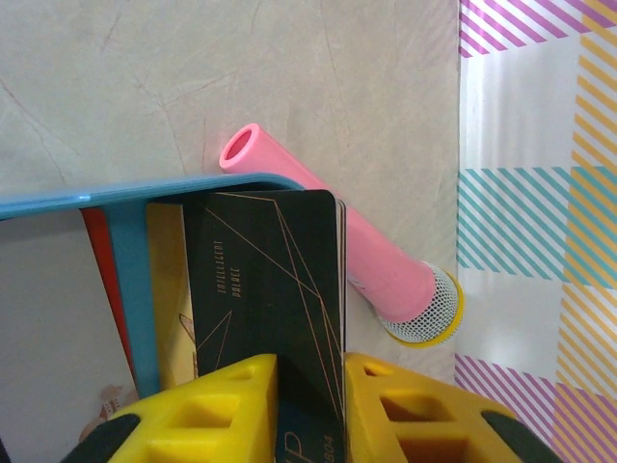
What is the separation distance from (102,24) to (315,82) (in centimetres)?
9.9

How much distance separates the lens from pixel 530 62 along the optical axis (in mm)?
274

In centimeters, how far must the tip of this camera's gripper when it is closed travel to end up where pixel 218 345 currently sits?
2.9

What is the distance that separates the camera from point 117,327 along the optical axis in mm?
127

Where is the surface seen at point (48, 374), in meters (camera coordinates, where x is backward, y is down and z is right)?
(-0.118, 0.045, -0.081)

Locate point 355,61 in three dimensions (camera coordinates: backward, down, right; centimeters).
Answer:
(-20.8, -9.5, 2.8)

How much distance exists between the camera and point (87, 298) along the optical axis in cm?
12.4

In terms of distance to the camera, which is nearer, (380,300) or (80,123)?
(80,123)

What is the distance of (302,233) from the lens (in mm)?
85

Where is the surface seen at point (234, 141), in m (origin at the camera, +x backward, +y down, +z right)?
(-0.154, -0.037, -0.028)

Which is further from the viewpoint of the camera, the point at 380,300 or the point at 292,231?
the point at 380,300

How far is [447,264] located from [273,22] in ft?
0.79

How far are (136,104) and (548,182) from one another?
0.29 meters

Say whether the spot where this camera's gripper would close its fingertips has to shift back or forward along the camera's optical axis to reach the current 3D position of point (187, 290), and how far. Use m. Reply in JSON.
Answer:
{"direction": "forward", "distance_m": 0.022}

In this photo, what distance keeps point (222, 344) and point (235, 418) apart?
44 millimetres

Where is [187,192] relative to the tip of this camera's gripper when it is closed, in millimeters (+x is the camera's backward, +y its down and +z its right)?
(-14, -46, -34)

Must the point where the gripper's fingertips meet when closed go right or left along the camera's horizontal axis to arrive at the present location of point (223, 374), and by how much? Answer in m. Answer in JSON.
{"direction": "left", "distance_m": 0.018}

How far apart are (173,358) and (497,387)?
0.33 m

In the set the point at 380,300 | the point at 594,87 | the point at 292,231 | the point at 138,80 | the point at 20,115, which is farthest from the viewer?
the point at 594,87

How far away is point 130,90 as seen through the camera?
12.7 cm

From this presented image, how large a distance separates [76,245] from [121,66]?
6.0 centimetres

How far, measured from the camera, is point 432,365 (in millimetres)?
325

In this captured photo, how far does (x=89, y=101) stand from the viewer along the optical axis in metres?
0.12

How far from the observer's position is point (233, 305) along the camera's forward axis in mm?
101

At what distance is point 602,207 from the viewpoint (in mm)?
265

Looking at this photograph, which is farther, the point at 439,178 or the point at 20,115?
the point at 439,178

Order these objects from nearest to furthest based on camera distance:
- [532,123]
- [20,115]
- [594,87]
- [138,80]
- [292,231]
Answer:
[292,231] → [20,115] → [138,80] → [594,87] → [532,123]
